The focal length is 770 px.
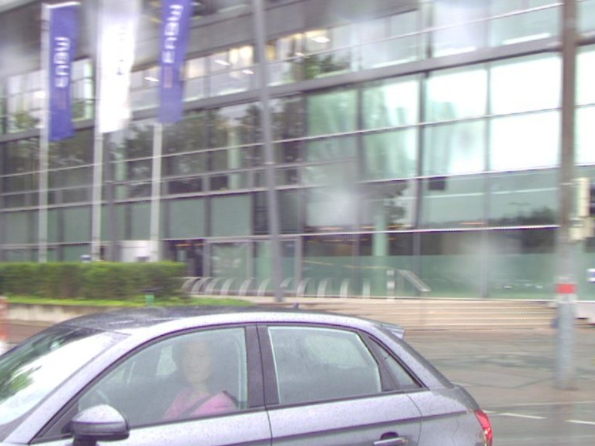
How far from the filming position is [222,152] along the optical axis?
42.2 metres

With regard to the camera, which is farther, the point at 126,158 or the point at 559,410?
the point at 126,158

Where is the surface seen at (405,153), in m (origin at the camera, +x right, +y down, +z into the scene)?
(5.59, -3.48, 41.85)

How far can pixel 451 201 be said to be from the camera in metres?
36.1

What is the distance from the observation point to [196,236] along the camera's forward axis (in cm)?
3555

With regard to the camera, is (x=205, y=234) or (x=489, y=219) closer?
(x=489, y=219)

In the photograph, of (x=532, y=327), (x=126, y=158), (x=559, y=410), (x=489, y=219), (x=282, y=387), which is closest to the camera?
(x=282, y=387)

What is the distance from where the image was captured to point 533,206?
34.2 m

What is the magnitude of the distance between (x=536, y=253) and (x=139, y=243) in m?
18.0

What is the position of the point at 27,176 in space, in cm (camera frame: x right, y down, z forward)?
(-1528, -254, 4227)

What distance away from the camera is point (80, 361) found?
3.51 m

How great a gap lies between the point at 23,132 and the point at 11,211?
14.9 ft

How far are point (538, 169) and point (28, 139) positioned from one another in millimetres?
27989

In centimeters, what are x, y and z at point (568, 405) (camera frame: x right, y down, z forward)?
(412, 272, 1205)

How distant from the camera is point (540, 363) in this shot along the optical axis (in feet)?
48.6

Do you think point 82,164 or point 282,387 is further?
point 82,164

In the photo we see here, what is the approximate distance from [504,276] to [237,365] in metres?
25.7

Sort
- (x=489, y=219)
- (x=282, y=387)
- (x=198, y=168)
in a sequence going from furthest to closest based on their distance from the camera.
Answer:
(x=198, y=168) → (x=489, y=219) → (x=282, y=387)

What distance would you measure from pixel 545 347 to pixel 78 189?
36.8 metres

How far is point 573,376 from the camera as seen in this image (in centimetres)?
1221

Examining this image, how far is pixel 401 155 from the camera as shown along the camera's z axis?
1649 inches

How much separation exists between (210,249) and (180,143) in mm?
10399

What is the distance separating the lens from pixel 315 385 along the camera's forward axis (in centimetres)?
450
